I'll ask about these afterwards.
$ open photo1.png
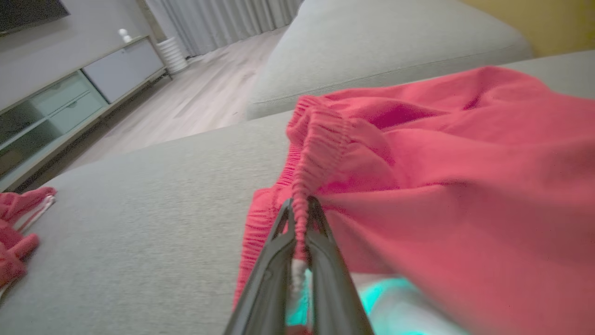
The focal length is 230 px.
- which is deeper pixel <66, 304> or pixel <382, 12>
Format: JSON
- {"value": "pixel <382, 12>"}
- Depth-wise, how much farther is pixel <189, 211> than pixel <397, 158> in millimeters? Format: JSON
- {"value_mm": 56}
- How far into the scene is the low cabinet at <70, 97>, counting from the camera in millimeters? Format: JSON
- {"value_mm": 1624}
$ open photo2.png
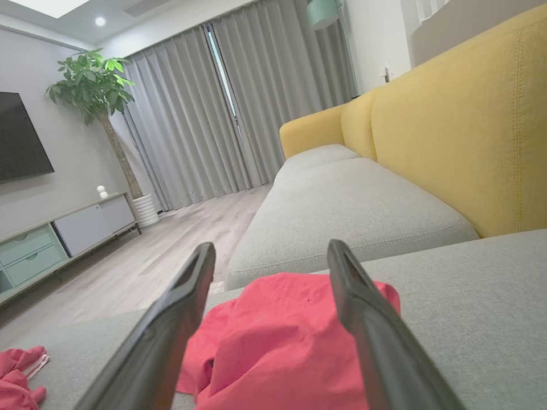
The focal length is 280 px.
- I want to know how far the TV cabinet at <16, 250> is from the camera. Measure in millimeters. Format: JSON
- {"value_mm": 1768}
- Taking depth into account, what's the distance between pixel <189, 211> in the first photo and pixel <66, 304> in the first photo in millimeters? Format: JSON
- {"value_mm": 112}
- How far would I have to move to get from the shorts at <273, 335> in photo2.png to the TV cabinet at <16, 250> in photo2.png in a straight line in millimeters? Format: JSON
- {"value_mm": 2331}
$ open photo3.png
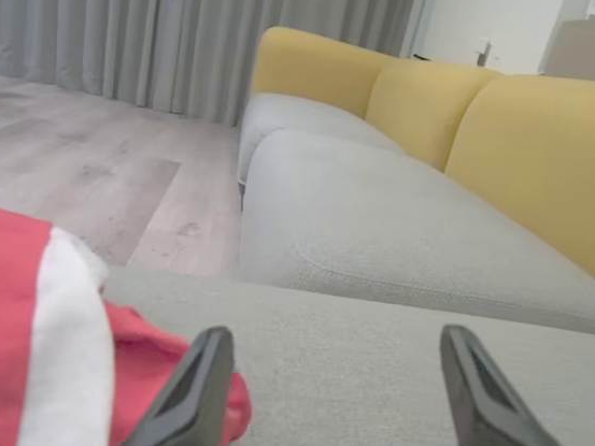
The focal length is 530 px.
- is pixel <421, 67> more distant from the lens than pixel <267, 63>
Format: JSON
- {"value": false}
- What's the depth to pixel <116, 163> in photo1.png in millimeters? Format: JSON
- {"value_mm": 355}
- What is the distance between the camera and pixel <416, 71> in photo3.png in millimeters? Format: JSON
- {"value_mm": 2211}
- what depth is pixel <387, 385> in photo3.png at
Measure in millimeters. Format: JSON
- {"value_mm": 318}
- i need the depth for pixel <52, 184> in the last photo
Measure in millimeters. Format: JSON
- {"value_mm": 1719}
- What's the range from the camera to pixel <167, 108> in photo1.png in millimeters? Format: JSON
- {"value_mm": 1848}
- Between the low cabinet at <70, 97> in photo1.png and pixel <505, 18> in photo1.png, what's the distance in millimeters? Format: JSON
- {"value_mm": 2439}
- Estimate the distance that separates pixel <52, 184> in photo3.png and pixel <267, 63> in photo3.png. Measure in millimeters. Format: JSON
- {"value_mm": 1426}
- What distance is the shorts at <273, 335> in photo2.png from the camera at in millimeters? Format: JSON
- {"value_mm": 198}
